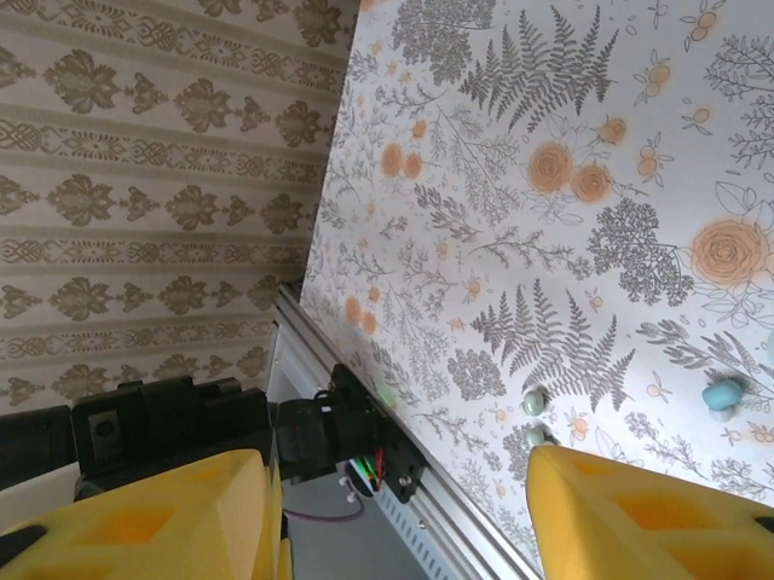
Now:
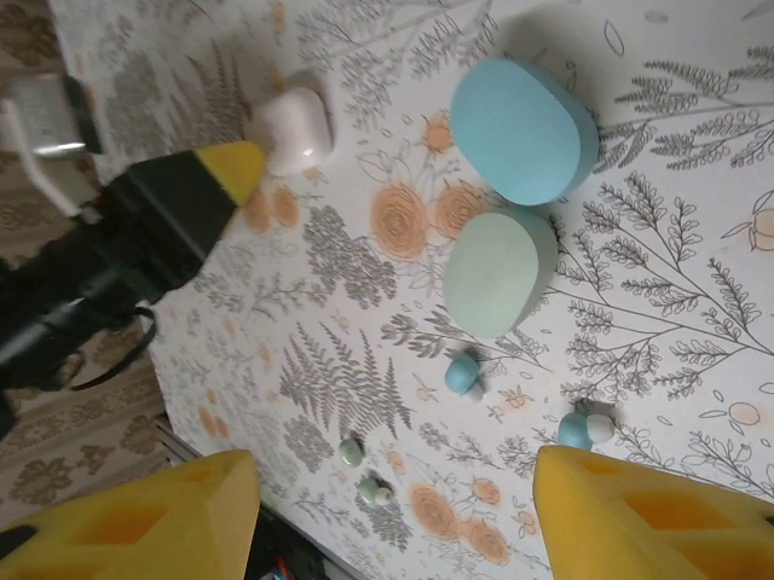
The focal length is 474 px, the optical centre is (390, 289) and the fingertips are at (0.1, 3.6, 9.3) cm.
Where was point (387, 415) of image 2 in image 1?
[596, 390]
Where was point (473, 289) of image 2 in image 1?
out of view
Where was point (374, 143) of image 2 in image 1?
[747, 179]
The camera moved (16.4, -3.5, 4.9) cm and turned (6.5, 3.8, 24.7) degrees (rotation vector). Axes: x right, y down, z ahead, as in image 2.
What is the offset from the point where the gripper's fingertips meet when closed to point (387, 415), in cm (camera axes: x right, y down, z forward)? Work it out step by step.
Same point in image 1: (596, 390)
Lens distortion: small
Corrected for the turn = (596, 390) rotated by (-6.5, -3.8, -24.7) degrees = (598, 353)
Parallax in x = 598 − 387 = 211 px
Pixels from centre = 598 − 390 = 208 px
Depth = (focal length × move right − pixels from centre × move ahead) ÷ parallax = (474 × 16.4 − 208 × 4.9) ÷ 211 = (7773.6 − 1019.2) ÷ 211 = 6754.4 ÷ 211 = 32.0 cm
Right of the camera = (x − centre x) × depth ÷ focal length = (387 − 390) × 32.0 ÷ 474 = -0.2 cm
Down from the camera = (y − centre y) × depth ÷ focal length = (415 − 289) × 32.0 ÷ 474 = 8.5 cm
Offset = (right, down, depth) − fingertips = (-0.2, 8.5, 32.0) − (0.1, 3.6, 9.3) = (-0.3, 4.9, 22.7) cm
Would the fingertips close on that exact spot? no
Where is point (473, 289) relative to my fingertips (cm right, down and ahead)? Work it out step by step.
Same point in image 1: out of view, so can't triangulate
Depth ≈ 20.6 cm
Right of the camera = (x − centre x) × depth ÷ focal length = (473 − 390) × 20.6 ÷ 474 = 3.6 cm
Down from the camera = (y − centre y) × depth ÷ focal length = (289 − 289) × 20.6 ÷ 474 = 0.0 cm
Offset = (right, down, depth) − fingertips = (3.6, 0.0, 20.6) − (0.1, 3.6, 9.3) = (3.5, -3.6, 11.3) cm
Would the fingertips close on that exact spot? no
